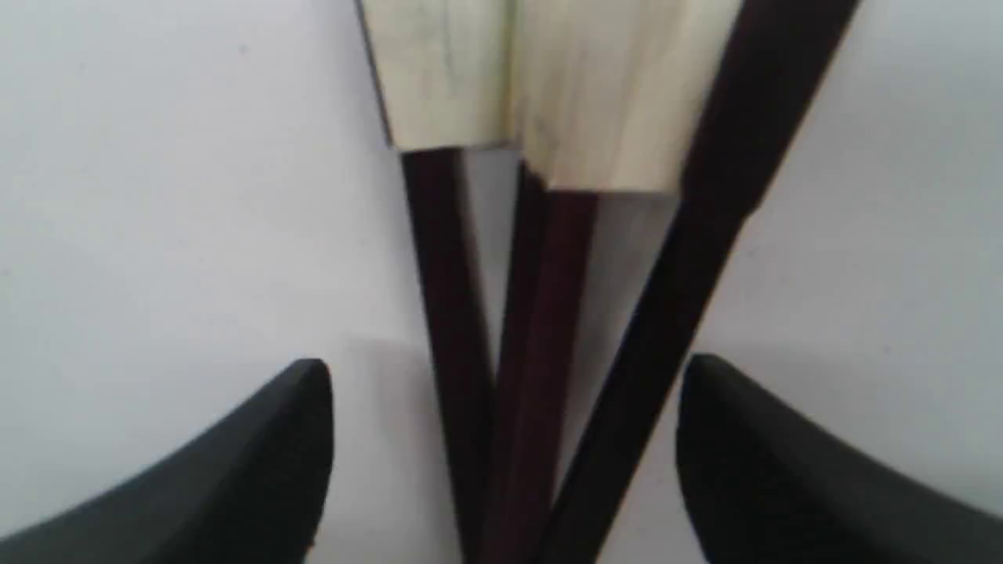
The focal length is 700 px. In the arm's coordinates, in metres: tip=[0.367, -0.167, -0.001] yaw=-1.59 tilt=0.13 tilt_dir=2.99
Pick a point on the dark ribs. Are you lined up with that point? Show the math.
Dark ribs: pixel (541, 328)
Spot straight below the gripper: (503, 412)
Gap right in the picture ≈ 0.006 m
Gap up in the picture ≈ 0.020 m
Picture right, in the arm's axes = (cos(yaw), sin(yaw)) = (cos(-1.59), sin(-1.59)) = (-0.019, -1.000)
Picture up, in the arm's axes = (-sin(yaw), cos(yaw)) = (1.000, -0.019)
Move = gap right × picture right + gap up × picture up = 0.006 × (-0.019, -1.000) + 0.020 × (1.000, -0.019) = (0.020, -0.006) m
Goal = tip + move = (0.367, -0.167) + (0.020, -0.006) = (0.387, -0.173) m
Distance to move = √(0.020² + (-0.006)²) = 0.021 m
Lined up (within 0.02 m)? 0.021 ≥ 0.02, so no
